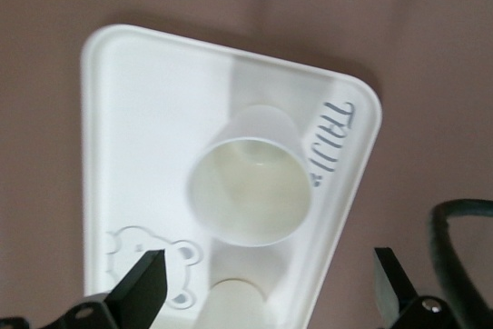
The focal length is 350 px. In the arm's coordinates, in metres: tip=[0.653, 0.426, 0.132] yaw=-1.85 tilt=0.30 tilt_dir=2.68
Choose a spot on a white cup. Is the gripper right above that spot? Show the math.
White cup: at (232, 314)
Spot straight below the gripper: (286, 133)
Error right in the picture ≈ -0.050 m
Error up in the picture ≈ -0.166 m
Picture right, in the arm's axes = (cos(yaw), sin(yaw)) = (cos(-1.85), sin(-1.85)) = (-0.276, -0.961)
Picture up, in the arm's axes = (-sin(yaw), cos(yaw)) = (0.961, -0.276)
Move = error right * picture right + error up * picture up = -0.050 * (-0.276, -0.961) + (-0.166) * (0.961, -0.276) = (-0.146, 0.094) m
Target = tip + move = (0.653, 0.426) + (-0.146, 0.094) = (0.507, 0.520) m
Distance to move = sqrt((-0.146)^2 + 0.094^2) = 0.174 m
Lined up (within 0.02 m)? 0.174 >= 0.02, so no
